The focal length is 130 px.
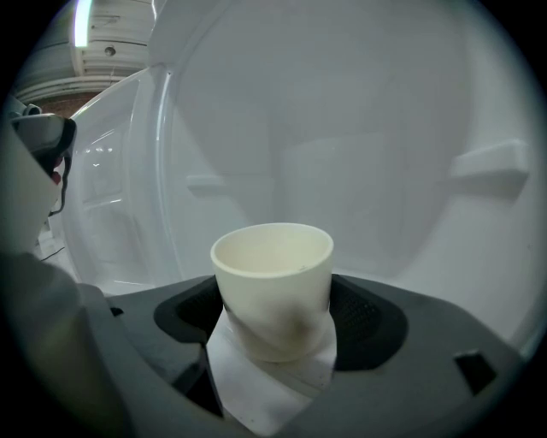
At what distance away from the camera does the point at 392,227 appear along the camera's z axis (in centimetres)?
14.5

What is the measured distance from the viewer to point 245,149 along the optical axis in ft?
0.59

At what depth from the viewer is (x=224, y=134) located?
155mm

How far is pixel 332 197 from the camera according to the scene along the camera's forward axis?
180 millimetres

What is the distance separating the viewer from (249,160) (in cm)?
18.6

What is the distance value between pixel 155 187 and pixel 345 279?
204 mm

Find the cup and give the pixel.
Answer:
(272, 287)

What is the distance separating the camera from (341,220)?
0.595 feet

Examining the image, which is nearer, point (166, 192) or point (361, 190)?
point (166, 192)

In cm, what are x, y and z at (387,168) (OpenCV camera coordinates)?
(14.8, -6.2, 13.1)

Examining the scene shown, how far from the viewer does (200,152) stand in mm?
140

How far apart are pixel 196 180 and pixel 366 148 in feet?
0.73

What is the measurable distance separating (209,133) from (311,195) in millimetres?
171

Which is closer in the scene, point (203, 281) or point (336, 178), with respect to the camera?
point (203, 281)

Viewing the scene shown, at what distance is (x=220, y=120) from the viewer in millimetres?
147

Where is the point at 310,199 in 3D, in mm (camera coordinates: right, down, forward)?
(57, -25, 199)

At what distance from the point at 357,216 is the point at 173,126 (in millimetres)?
268
